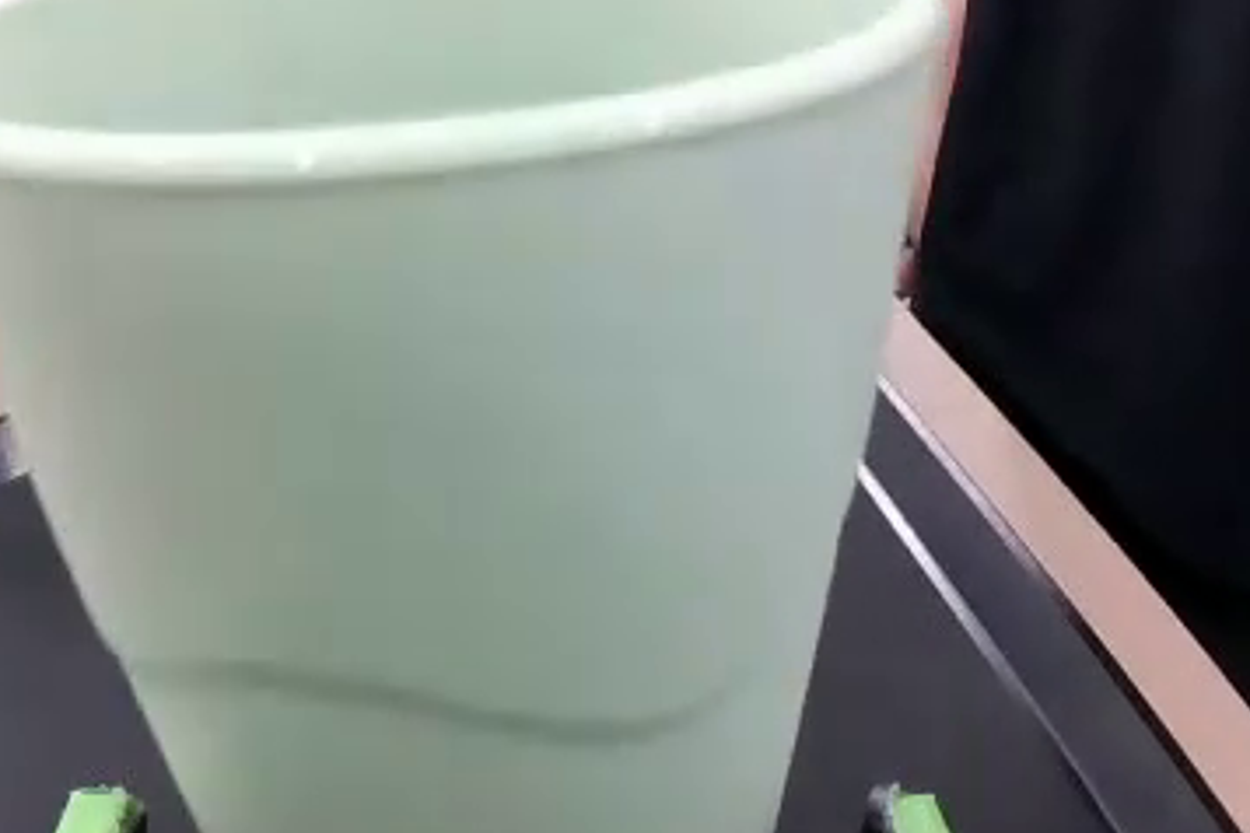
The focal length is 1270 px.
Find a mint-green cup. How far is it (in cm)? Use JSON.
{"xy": [425, 253], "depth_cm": 7.3}
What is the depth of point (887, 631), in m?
0.264
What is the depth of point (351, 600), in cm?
9.0
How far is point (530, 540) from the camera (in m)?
0.088
